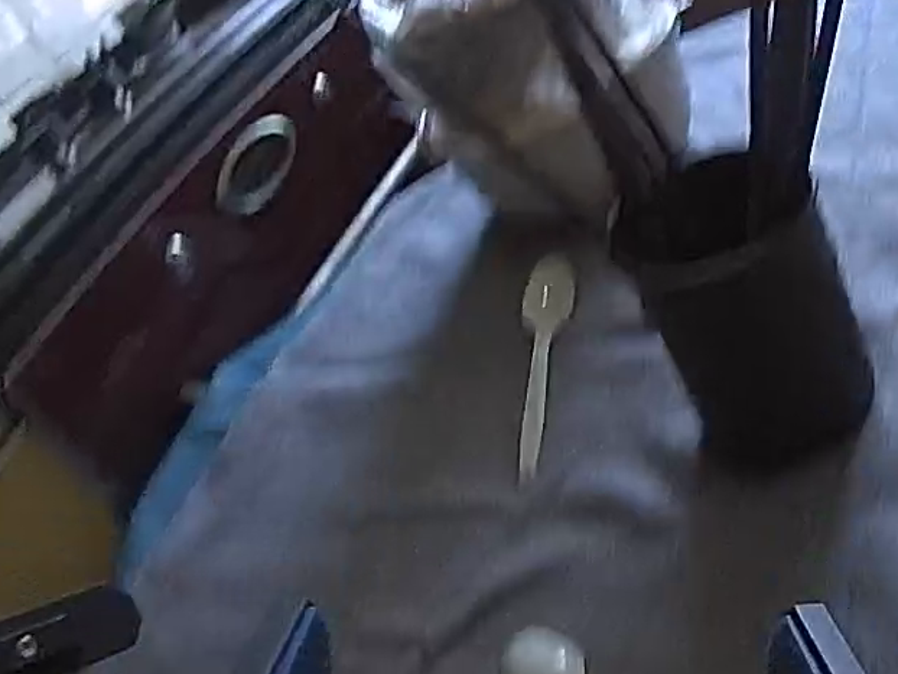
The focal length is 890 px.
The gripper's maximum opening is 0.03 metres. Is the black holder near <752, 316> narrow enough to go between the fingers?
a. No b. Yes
a.
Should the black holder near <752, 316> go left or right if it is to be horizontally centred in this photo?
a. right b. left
b.
